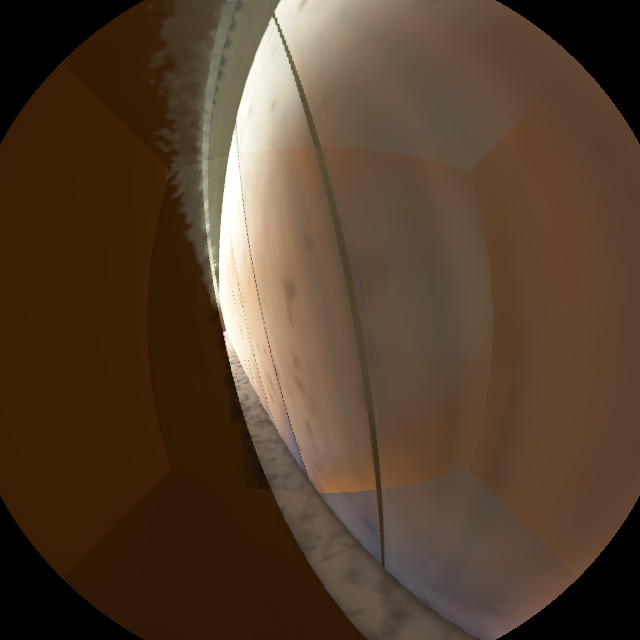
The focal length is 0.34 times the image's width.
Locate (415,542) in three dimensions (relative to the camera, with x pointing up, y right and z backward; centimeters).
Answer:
(-20.4, 8.7, -11.3)

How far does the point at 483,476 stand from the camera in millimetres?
65

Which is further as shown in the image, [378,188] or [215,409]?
[215,409]

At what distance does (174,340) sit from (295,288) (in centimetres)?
15.8

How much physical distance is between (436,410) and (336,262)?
0.356 ft

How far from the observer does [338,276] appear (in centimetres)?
14.6

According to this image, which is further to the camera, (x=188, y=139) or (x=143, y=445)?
(x=188, y=139)

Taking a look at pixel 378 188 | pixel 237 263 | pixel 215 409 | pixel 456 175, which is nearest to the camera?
pixel 456 175

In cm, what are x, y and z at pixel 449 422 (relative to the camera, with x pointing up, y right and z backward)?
(-4.9, 6.2, -8.5)

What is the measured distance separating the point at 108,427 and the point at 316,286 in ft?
0.56

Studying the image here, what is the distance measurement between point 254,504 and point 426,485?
4.44 inches

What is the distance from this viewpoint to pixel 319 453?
298mm

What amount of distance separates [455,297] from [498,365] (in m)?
0.03

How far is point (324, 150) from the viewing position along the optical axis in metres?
0.12

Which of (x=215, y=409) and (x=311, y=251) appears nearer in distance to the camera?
(x=215, y=409)

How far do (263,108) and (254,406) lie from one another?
1053 millimetres

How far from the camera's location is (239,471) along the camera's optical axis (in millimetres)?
116

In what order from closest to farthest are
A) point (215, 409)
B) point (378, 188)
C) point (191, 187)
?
1. point (378, 188)
2. point (215, 409)
3. point (191, 187)

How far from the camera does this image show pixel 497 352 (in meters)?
0.06

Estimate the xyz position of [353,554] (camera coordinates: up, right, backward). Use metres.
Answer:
(-0.415, 0.059, -0.226)

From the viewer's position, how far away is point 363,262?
11.9 centimetres

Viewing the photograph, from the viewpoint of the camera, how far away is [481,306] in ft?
0.21

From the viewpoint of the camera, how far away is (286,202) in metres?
0.20
